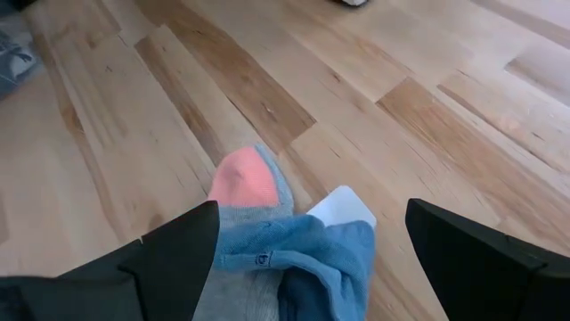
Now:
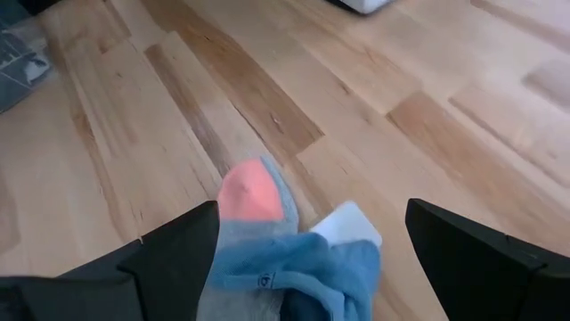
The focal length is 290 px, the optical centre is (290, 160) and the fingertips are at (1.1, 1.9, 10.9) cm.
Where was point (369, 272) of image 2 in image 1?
[364, 250]
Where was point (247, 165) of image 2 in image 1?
[241, 153]
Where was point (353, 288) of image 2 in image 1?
[349, 265]
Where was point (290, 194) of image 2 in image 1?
[285, 181]
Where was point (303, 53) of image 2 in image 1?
[294, 43]
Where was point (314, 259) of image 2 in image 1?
[311, 240]
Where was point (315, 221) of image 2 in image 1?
[311, 205]
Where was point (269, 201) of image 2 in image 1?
[264, 188]
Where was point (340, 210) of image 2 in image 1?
[335, 194]
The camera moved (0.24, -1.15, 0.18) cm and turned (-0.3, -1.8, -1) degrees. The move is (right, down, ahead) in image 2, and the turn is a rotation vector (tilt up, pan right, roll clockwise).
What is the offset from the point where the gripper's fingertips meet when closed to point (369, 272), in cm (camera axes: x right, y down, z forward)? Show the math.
In image 1: (364, 250)
Lens distortion: small
Corrected for the turn = (364, 250) rotated by (0.3, 1.8, 1) degrees = (372, 250)
Shift in y = 250 - 272 = -22 px
Pixels from centre = 250 - 160 = 90 px
Depth = (focal length · move down - pixels from centre · move ahead) / shift = (290 · (-1.15) - 90 · 0.18) / (-22) = (-333.5 - 16.2) / (-22) = -349.7 / (-22) = 15.9 cm
Right of the camera = (x - centre x) · depth / focal length = (369 - 290) · 15.9 / 290 = 4.3 cm
Down from the camera = (y - centre y) · depth / focal length = (272 - 160) · 15.9 / 290 = 6.1 cm
From the fingertips = (right, down, depth) - fingertips = (4.3, 6.1, 15.9) - (1.1, 1.9, 10.9) = (3.2, 4.2, 5.0) cm
Between the fingers? no
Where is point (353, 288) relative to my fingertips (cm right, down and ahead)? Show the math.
In image 1: (349, 265)
Lens distortion: small
Corrected for the turn = (349, 265) rotated by (0.3, 1.8, 1) degrees = (357, 265)
Shift in y = 265 - 288 = -23 px
Pixels from centre = 265 - 160 = 105 px
Depth = (focal length · move down - pixels from centre · move ahead) / shift = (290 · (-1.15) - 105 · 0.18) / (-23) = (-333.5 - 18.9) / (-23) = -352.4 / (-23) = 15.3 cm
Right of the camera = (x - centre x) · depth / focal length = (353 - 290) · 15.3 / 290 = 3.3 cm
Down from the camera = (y - centre y) · depth / focal length = (288 - 160) · 15.3 / 290 = 6.8 cm
From the fingertips = (right, down, depth) - fingertips = (3.3, 6.8, 15.3) - (1.1, 1.9, 10.9) = (2.2, 4.9, 4.4) cm
Between the fingers? no
